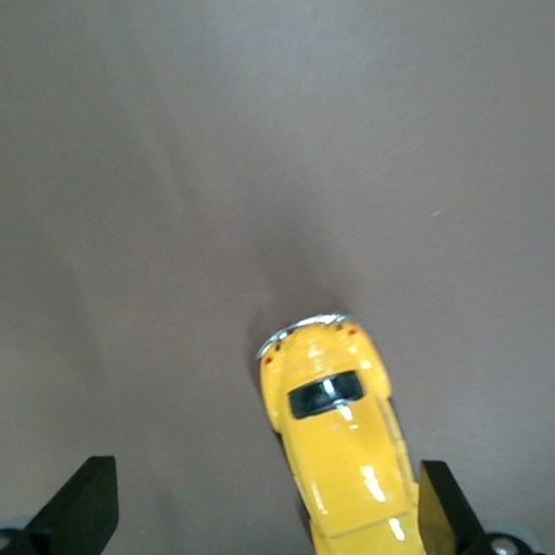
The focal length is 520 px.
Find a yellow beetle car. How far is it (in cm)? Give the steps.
Location: (322, 374)
Opposite edges: (291, 469), (401, 433)
Apparent size = sqrt((401 - 291)**2 + (469 - 433)**2) = 116 px
True size ~ 4.1 cm
Distance from the camera = focal length * true size / apparent size = 520 * 4.1 / 116 = 18.4 cm
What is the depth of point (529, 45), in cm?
19.3
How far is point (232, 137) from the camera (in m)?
0.192
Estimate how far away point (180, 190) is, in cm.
19.3
